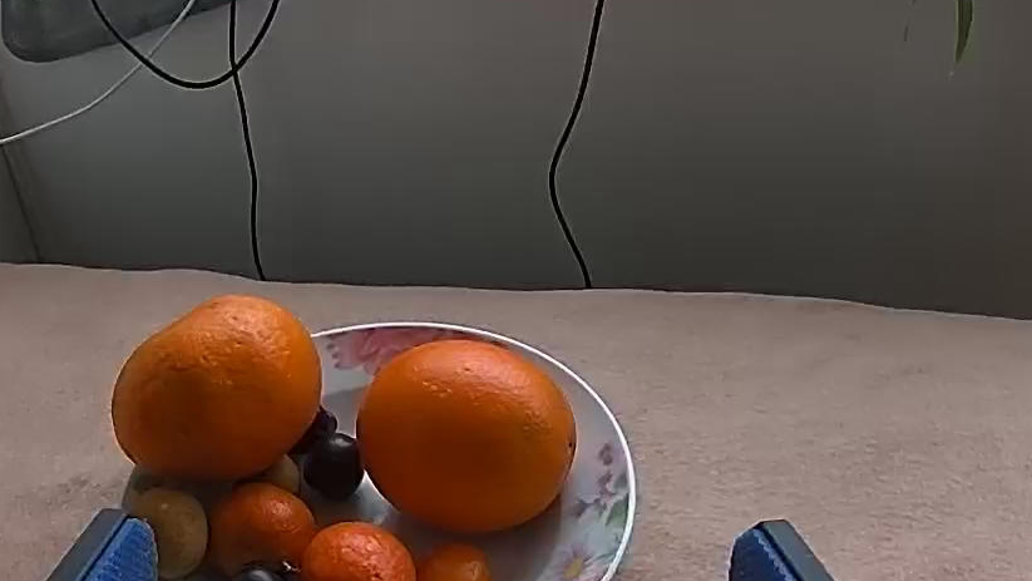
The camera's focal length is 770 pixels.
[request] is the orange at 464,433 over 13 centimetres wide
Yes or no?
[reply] No.
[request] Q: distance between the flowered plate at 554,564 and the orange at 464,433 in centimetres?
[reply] Approximately 5.1 centimetres.
